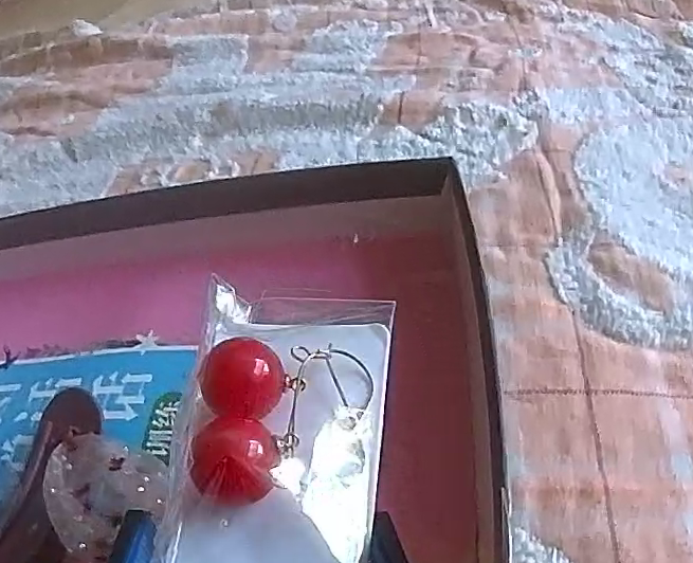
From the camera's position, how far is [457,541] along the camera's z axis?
0.176 m

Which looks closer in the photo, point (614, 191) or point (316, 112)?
point (614, 191)

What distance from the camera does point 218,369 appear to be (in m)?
0.118

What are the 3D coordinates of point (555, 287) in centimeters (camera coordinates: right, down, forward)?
(8.5, 0.1, 25.4)

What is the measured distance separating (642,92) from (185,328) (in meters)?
0.320

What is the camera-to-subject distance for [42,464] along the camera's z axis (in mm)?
196

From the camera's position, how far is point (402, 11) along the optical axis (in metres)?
0.528

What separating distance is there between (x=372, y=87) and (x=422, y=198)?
6.71 inches

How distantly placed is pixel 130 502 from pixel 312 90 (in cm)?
31.9

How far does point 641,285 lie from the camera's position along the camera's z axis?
0.247 meters

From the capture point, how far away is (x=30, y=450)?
0.718 feet

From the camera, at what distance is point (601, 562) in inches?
6.49

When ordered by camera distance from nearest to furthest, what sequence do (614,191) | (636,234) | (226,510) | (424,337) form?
(226,510)
(424,337)
(636,234)
(614,191)

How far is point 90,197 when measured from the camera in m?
0.367

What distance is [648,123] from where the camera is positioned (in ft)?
1.141

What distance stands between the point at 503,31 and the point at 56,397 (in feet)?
1.365

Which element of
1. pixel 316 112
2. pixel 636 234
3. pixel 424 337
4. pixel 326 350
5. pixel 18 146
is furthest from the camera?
pixel 18 146

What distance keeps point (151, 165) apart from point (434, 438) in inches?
10.12

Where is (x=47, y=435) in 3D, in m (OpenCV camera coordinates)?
(-0.104, 0.053, 0.206)

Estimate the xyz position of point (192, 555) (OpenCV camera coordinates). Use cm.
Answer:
(-2.7, 4.8, 10.5)

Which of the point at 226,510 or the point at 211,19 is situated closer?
the point at 226,510

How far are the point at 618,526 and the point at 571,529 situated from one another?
0.049 feet

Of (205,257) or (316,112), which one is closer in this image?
(205,257)
